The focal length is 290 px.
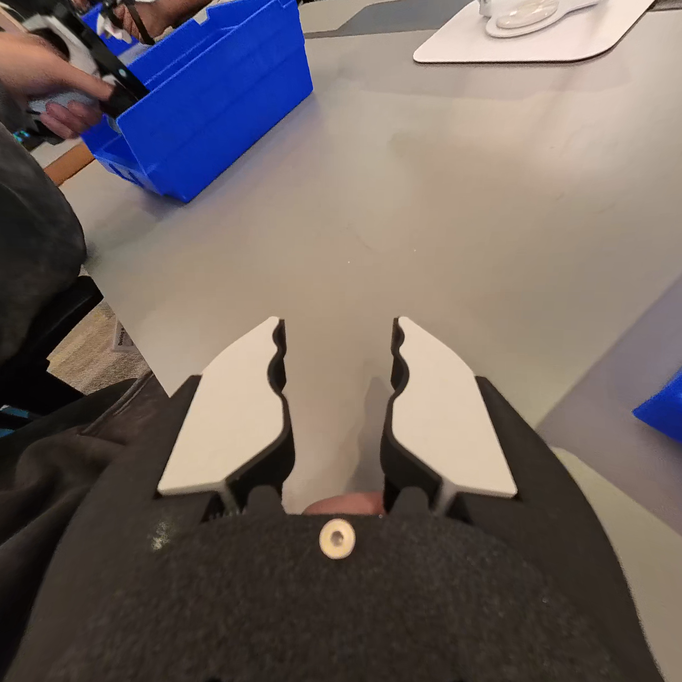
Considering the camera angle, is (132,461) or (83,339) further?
(83,339)

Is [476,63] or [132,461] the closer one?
[132,461]

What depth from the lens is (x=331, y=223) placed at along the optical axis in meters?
0.275

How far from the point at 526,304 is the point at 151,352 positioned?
0.302 meters

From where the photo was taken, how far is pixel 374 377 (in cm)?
18.6

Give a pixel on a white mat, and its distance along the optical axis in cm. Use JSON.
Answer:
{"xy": [517, 41], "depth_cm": 32.6}

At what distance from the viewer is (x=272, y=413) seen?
3.06 inches

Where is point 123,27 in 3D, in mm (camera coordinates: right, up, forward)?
(-637, 917, 838)

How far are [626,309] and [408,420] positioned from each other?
0.560 feet

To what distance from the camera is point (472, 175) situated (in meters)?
0.249

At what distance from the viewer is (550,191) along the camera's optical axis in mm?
217

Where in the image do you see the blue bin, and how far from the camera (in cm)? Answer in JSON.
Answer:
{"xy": [221, 107], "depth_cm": 34.9}

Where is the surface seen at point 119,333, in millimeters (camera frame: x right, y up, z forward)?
(-515, 18, 664)

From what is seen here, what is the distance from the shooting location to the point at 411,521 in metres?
0.052

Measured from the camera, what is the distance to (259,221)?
12.25 inches

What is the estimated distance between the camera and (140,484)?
6.1cm

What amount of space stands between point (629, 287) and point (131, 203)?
0.582 metres

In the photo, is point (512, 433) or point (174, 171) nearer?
point (512, 433)

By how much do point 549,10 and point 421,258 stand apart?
364 mm

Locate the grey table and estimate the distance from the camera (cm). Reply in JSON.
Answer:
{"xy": [443, 221], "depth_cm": 23.4}
